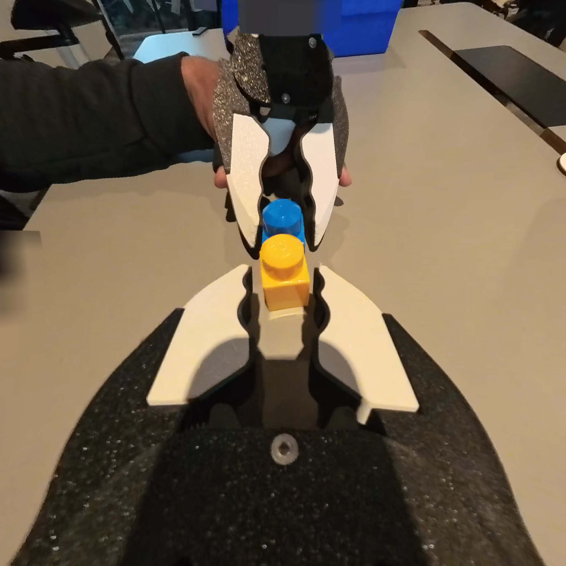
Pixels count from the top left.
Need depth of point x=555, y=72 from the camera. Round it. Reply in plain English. The camera is separated from point x=555, y=72 by 36 centimeters.
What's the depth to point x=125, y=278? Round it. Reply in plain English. Relative to the camera, point x=125, y=278 sits at a depth of 21 centimeters.
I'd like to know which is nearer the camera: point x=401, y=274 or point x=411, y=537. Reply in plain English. Looking at point x=401, y=274 and point x=411, y=537, what sits nearer the lens is point x=411, y=537.
